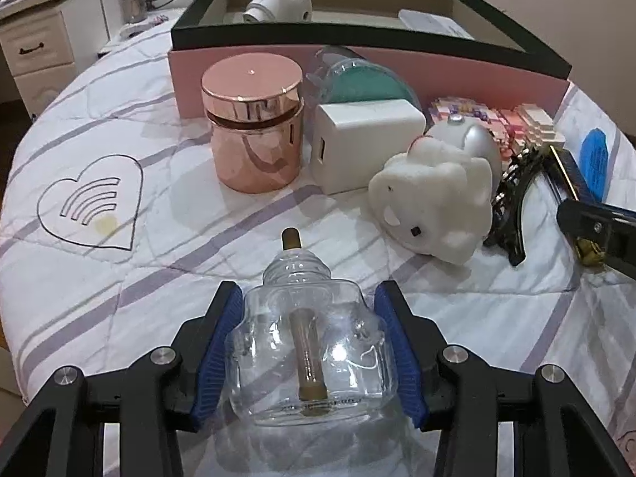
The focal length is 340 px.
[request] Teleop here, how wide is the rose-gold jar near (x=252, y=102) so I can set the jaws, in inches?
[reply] My estimate is 1.5 in.
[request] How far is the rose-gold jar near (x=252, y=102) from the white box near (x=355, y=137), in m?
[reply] It comes to 0.047 m.
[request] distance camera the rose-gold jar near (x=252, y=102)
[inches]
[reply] 5.0 in, roughly.
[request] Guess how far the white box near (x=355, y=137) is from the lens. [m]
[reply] The depth is 0.146 m.
